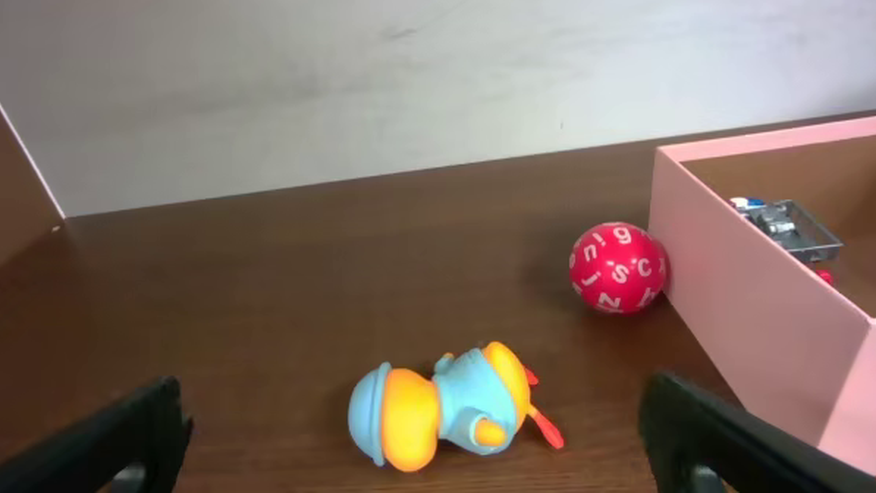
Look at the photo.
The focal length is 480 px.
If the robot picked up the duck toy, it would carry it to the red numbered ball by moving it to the right in the frame.
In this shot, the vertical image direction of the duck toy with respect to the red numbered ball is down.
